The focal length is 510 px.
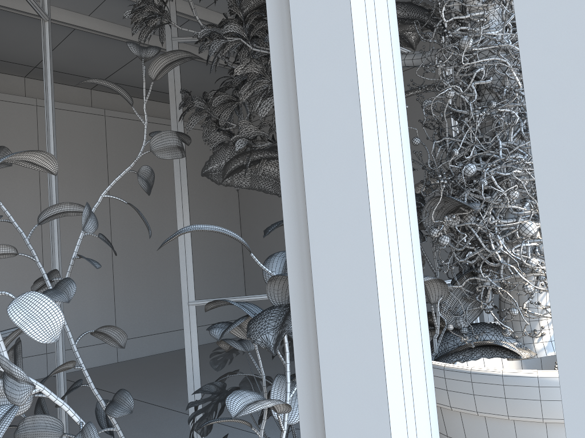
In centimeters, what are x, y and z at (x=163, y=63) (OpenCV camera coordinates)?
(-33, -40, 128)

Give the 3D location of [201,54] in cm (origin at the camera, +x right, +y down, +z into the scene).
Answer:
(-126, -227, 699)

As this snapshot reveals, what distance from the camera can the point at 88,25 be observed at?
5.89 meters

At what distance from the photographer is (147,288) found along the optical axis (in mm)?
8013

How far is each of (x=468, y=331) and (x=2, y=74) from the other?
8069 mm

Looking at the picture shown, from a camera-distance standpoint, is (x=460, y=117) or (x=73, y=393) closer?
(x=460, y=117)

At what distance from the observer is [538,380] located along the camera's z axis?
782mm

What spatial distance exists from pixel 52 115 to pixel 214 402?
3.83 ft

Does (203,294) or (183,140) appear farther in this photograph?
(203,294)

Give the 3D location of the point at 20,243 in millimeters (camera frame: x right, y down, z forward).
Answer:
(-3652, 326, 6797)

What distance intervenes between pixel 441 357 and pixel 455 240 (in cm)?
24

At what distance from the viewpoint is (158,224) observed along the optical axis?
326 inches

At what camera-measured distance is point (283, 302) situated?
900 millimetres

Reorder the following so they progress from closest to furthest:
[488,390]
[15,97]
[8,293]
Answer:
[8,293], [488,390], [15,97]

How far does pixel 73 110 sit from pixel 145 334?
3569 millimetres

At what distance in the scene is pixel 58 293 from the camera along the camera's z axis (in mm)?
1089

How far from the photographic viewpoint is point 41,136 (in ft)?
23.5

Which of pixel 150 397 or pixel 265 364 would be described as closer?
pixel 150 397

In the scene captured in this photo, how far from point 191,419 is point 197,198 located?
24.4 feet

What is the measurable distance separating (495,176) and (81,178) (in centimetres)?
737

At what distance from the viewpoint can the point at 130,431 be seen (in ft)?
13.8

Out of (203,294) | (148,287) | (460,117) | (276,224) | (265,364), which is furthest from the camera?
(203,294)

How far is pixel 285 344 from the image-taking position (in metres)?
0.92
